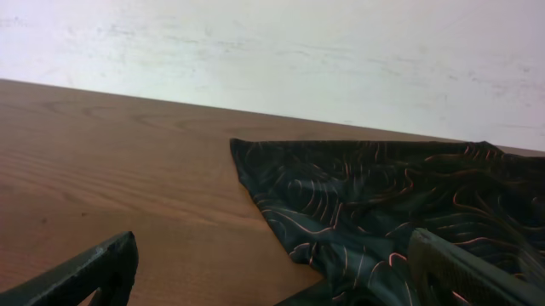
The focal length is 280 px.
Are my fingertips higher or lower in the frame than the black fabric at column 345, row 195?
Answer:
Lower.
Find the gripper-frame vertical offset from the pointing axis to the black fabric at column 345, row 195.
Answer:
Down: 140 millimeters.
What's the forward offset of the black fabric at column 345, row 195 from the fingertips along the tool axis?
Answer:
250 millimeters.
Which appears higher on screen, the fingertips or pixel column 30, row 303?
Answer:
The fingertips.
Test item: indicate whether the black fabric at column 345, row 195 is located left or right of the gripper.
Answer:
right
